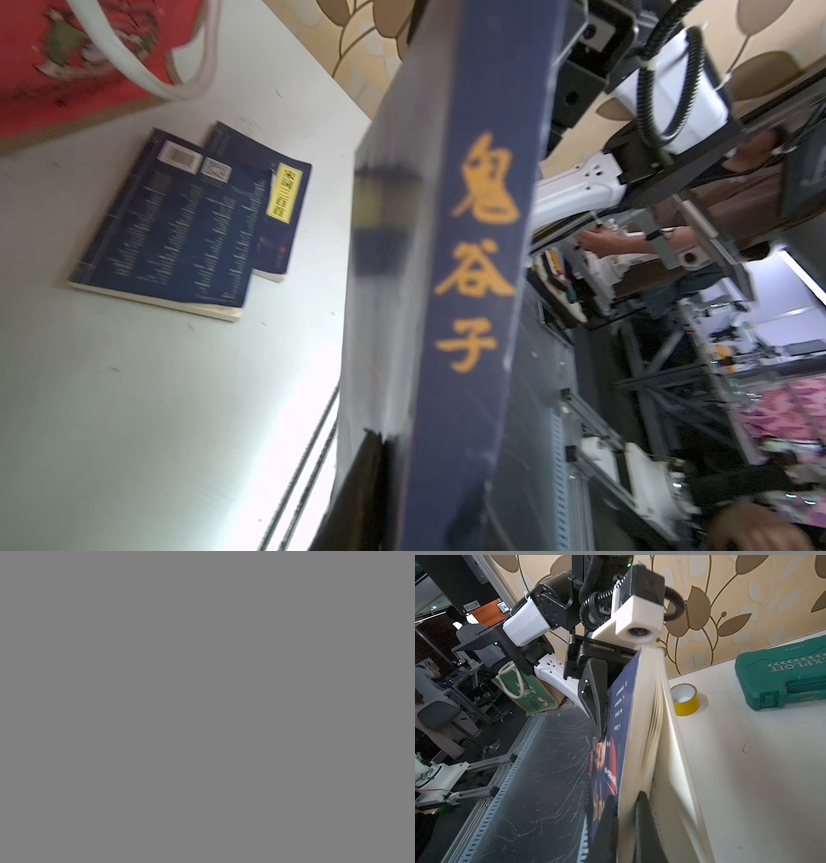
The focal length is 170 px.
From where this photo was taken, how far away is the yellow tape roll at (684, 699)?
544 millimetres
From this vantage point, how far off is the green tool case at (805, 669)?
410 millimetres
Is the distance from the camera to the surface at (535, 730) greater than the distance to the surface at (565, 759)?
yep
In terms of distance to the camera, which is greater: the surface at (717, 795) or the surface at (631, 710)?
the surface at (717, 795)
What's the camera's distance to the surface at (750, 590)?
562 millimetres
